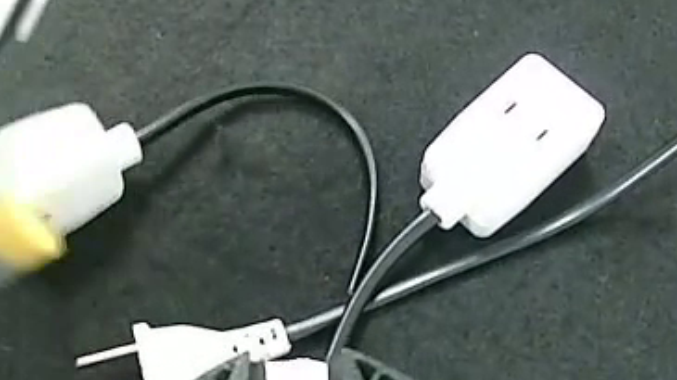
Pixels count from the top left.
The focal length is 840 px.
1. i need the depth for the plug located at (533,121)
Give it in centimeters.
Somewhere near 23.5cm.
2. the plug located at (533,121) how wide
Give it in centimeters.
3.2cm, roughly.
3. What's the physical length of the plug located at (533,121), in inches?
My estimate is 2.1in.
